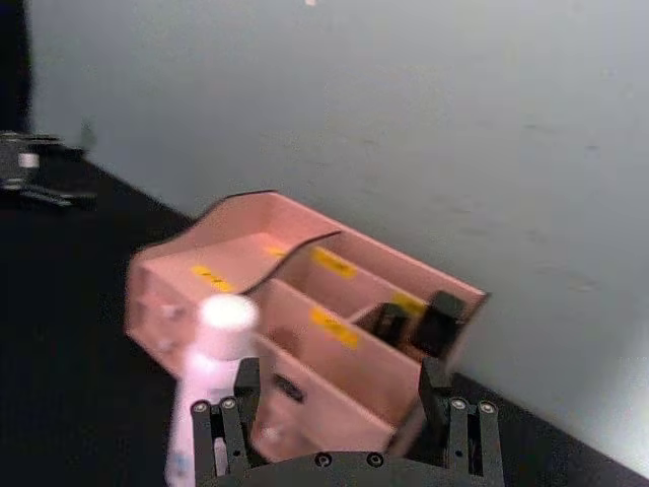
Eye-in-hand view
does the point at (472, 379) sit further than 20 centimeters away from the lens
yes
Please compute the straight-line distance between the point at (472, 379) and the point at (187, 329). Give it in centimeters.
33.3
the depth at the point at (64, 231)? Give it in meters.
0.545
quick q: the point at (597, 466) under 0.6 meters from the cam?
yes
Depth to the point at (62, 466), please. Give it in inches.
10.7
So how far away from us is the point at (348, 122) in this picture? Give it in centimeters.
50.2
